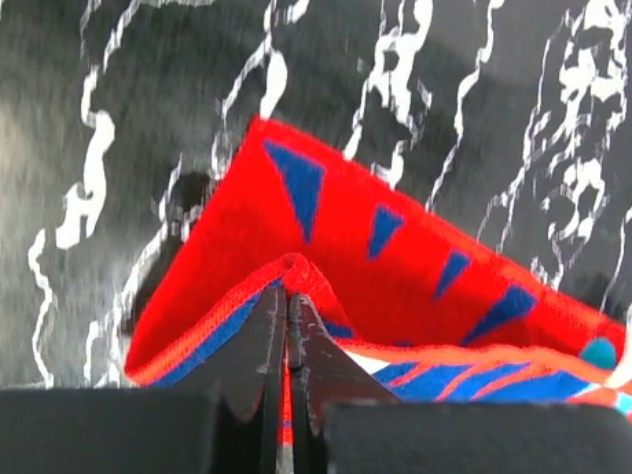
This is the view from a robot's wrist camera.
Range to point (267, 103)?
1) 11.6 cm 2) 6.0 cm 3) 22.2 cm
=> 3)
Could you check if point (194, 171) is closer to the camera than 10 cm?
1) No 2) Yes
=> 1)
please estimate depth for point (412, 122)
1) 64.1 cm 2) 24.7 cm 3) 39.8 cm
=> 2)
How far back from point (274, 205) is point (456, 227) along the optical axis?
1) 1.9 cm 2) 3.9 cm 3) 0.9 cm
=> 2)
